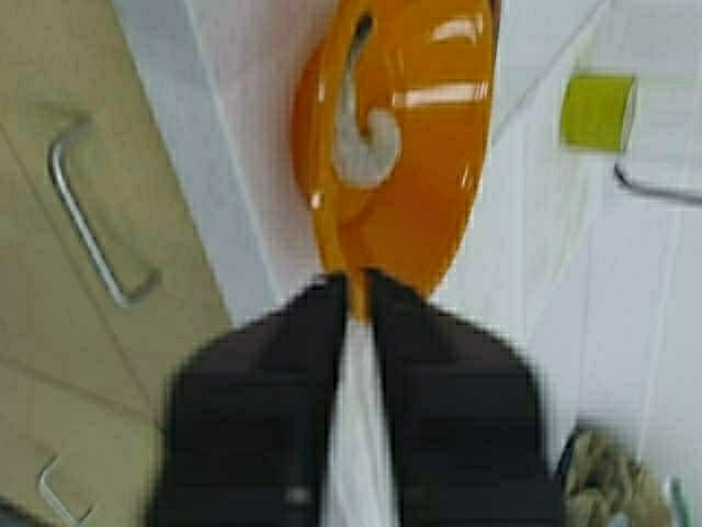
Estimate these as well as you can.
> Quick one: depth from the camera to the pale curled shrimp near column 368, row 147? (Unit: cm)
Depth: 32.5 cm.
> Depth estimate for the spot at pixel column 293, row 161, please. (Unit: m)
Roughly 0.285 m.
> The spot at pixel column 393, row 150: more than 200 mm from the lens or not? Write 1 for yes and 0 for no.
1
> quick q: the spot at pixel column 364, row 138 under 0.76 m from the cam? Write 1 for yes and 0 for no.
1
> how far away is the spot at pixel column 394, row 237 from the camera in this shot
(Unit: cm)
Somewhere near 35.6 cm.
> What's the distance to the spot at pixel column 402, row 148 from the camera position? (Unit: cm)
That's 36.4 cm.
